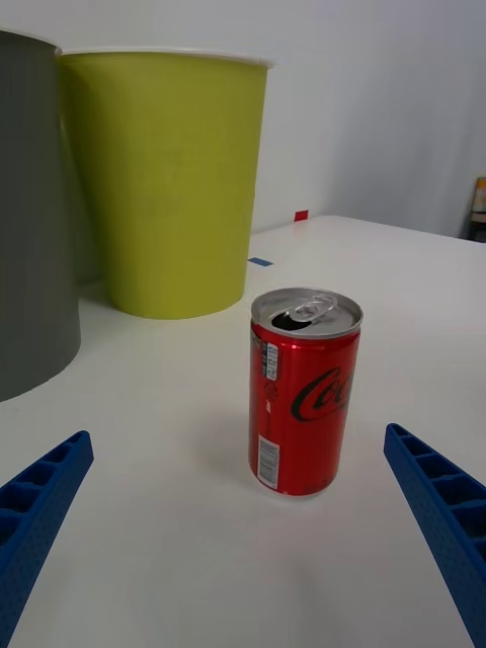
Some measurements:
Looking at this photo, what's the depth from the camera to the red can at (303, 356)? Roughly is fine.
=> 17 centimetres from the camera.
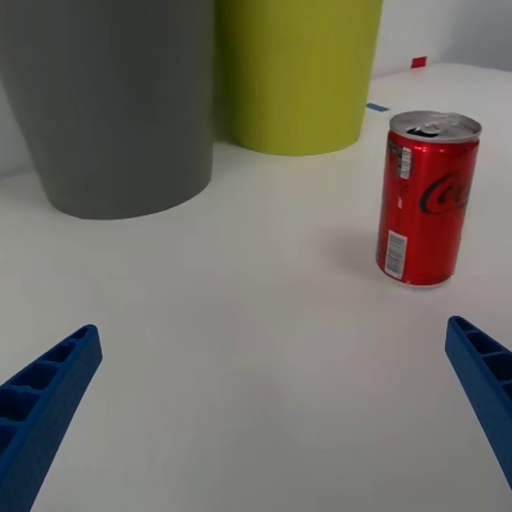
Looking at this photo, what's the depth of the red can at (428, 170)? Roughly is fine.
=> 26 centimetres from the camera.
